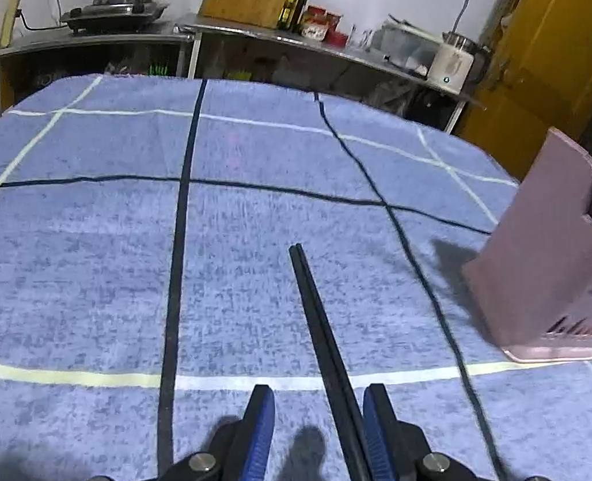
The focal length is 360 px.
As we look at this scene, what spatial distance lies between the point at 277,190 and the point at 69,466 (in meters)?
0.230

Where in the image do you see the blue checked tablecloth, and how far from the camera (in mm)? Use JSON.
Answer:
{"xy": [91, 265], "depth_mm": 175}

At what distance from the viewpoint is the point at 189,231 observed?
0.706 feet

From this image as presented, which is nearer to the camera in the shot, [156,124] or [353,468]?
[353,468]

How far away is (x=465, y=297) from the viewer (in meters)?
0.236

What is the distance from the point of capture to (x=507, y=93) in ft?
4.233

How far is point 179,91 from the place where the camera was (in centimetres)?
41.4

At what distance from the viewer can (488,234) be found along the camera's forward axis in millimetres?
332

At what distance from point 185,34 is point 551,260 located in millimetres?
1125

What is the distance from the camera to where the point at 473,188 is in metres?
0.425

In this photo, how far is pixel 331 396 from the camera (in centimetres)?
15.3

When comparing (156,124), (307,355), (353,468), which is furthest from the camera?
(156,124)

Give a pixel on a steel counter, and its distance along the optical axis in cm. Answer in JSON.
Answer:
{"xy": [137, 37], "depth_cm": 87.7}

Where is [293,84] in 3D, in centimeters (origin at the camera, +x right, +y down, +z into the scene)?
(-1.9, -68.0, 143.3)

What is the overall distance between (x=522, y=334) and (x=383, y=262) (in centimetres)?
11.1

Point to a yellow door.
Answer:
[581,52]

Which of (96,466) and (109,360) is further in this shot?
(109,360)

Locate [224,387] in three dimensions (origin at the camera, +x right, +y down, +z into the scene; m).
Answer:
(-0.032, 0.063, 0.143)

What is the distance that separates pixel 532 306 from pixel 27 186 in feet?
1.205

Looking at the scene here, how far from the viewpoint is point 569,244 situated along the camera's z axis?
0.167 meters
